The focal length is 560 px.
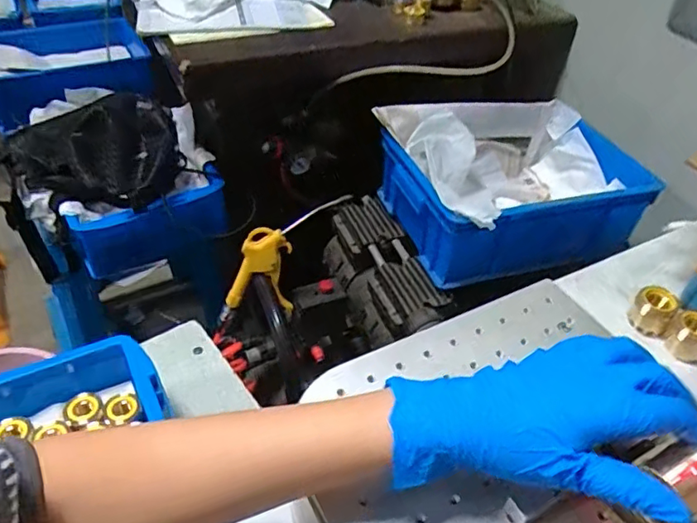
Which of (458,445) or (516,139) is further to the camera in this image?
(516,139)

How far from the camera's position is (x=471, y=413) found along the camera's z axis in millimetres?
303

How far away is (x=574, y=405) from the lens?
30.4cm

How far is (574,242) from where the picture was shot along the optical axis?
2.692 ft

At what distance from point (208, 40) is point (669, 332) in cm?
71.3

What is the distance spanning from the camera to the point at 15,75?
3.774 ft

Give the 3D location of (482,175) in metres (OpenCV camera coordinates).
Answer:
(0.236, -0.151, 0.980)

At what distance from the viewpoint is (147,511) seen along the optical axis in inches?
11.24

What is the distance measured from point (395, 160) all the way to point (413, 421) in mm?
579

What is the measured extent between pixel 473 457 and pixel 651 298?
9.90 inches

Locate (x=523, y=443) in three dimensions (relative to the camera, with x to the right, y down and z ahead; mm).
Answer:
(92, 96, 293)

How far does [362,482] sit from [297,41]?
668mm

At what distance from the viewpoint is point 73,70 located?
1118mm

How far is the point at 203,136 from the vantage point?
0.99 meters

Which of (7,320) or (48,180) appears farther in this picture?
(7,320)

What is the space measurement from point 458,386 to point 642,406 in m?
0.10

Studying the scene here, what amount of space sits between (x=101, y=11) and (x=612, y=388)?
1.64m

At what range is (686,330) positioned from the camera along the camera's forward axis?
0.43 meters

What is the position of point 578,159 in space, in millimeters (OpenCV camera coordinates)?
(386, -172, 935)

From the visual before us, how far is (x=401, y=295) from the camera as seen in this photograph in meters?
0.83

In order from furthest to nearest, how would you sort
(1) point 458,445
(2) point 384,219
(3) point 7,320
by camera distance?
(3) point 7,320
(2) point 384,219
(1) point 458,445

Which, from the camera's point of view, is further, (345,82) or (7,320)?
(7,320)

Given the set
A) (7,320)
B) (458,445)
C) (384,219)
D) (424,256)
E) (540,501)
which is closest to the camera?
(458,445)
